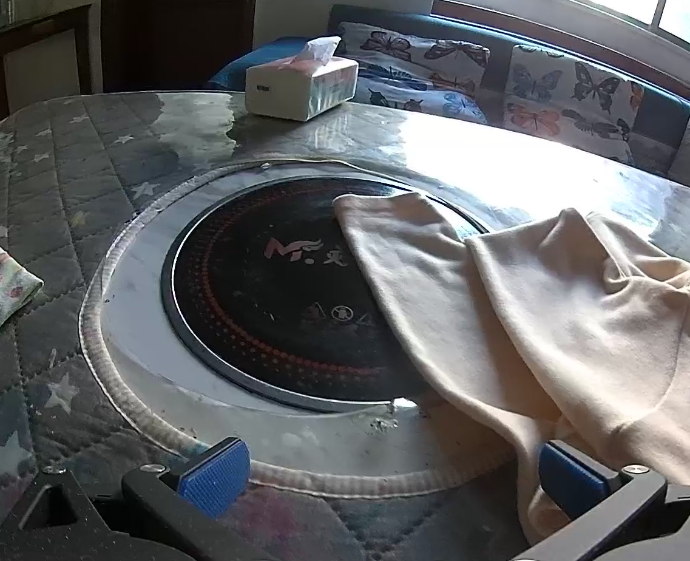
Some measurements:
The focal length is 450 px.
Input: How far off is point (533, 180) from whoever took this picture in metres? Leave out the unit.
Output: 0.432
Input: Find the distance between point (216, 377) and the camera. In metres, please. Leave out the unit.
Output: 0.209
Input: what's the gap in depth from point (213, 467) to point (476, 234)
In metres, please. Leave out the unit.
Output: 0.220
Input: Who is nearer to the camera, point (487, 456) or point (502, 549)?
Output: point (502, 549)
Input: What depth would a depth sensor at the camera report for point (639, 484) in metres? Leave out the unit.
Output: 0.075
